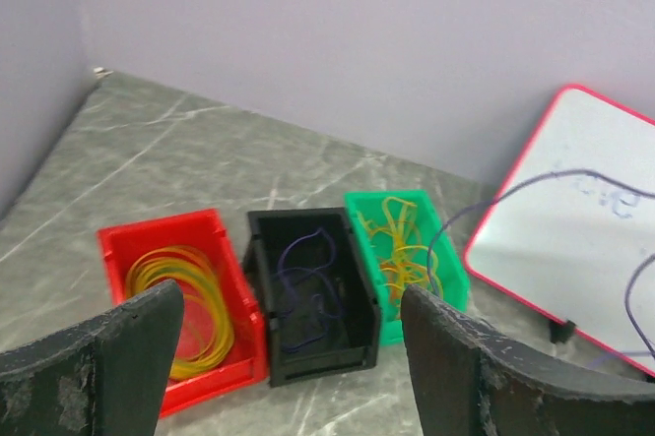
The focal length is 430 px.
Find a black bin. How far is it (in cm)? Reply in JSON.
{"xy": [301, 261], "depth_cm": 54.0}
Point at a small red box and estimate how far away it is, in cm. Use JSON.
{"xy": [194, 228], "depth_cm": 45.5}
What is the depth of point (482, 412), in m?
0.081
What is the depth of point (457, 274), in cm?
51.3
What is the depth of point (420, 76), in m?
0.599
